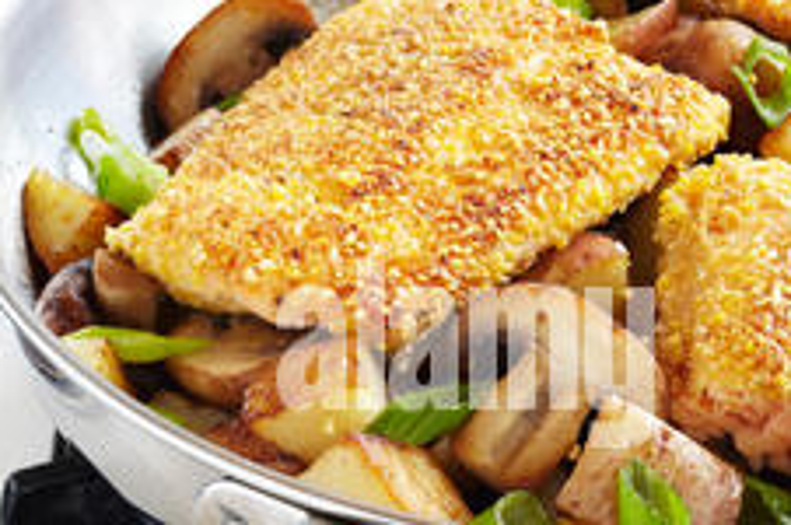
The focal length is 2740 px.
Figure out the length of the chopped green onion at (141, 344). Answer in cm. 2.8 cm
distance the chopped green onion at (141, 344) and the potato chunk at (656, 453)
Answer in cm. 11.2 cm
Tell me the distance from the camera to the cornmeal crusted fish fillet at (414, 152). Answer in cm. 56.2 cm
